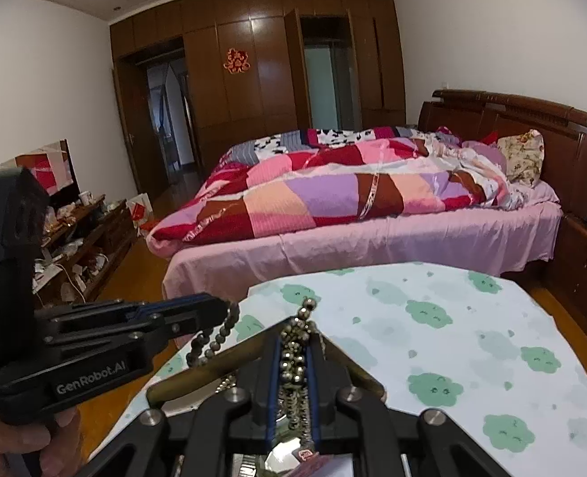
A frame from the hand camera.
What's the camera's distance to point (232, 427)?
around 2.5 inches

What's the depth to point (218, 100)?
around 113.1 inches

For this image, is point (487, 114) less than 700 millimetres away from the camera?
no

